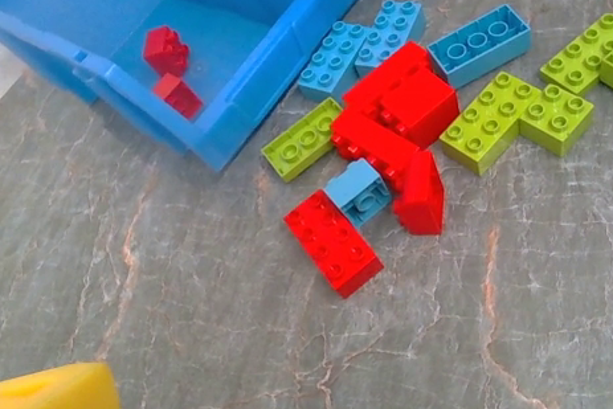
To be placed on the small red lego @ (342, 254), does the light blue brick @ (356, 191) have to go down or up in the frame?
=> Down.
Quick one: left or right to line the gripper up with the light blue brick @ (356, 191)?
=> Left.
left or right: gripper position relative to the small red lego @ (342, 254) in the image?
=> Right.
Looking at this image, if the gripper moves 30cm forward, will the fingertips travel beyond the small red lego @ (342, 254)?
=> Yes.
